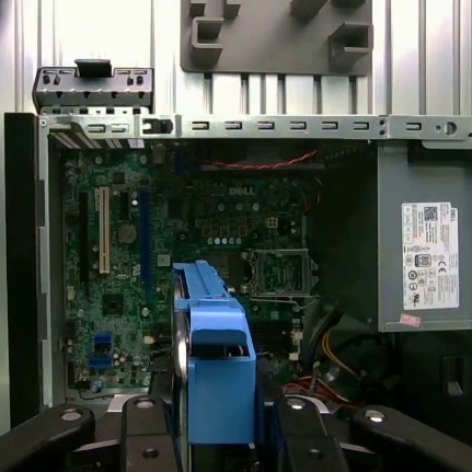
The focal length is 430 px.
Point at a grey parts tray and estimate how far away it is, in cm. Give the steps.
Location: (267, 9)
Opposite edges: (182, 10), (370, 10)
Span in the image = 370 - 182 = 188 px
Real span: about 20.5 cm
Depth = focal length * real span / span in the image = 430 * 20.5 / 188 = 46.9 cm
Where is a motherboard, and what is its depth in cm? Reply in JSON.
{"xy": [144, 211], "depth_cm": 43.9}
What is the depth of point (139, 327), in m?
0.442
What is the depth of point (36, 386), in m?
0.283
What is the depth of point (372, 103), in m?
0.471
